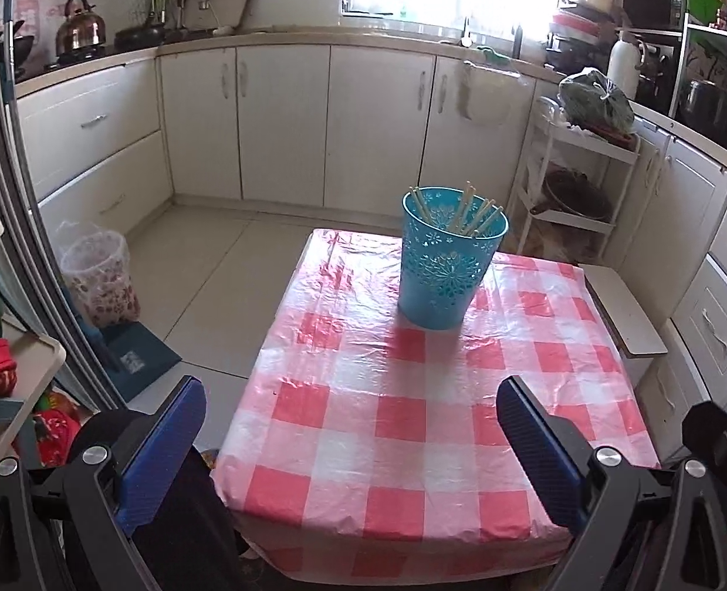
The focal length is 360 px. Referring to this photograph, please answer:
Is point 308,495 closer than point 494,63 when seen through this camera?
Yes

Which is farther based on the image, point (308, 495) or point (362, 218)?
point (362, 218)

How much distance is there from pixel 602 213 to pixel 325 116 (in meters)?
1.074

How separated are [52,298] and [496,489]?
0.683m

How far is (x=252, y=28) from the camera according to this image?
4.516ft

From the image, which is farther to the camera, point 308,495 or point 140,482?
point 308,495

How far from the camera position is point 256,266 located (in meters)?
1.257

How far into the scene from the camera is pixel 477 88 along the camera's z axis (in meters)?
0.961

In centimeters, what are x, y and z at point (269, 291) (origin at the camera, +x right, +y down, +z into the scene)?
(-31.0, -1.2, 116.2)

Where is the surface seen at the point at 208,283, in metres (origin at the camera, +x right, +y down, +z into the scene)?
(-0.534, -0.039, 1.164)

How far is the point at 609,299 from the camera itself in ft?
2.801

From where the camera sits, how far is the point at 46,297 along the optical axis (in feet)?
1.353

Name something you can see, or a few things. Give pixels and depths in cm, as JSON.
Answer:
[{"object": "white trolley", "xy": [593, 142], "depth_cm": 87.3}, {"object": "turquoise cut-out holder", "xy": [444, 267], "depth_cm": 41.5}, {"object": "lined bin", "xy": [100, 272], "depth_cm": 78.9}]

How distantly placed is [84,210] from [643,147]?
190.2cm

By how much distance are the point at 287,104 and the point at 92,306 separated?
3.192ft

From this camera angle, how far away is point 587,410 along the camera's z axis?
15.18 inches

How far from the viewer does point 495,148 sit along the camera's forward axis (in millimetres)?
1192

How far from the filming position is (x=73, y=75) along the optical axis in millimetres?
686
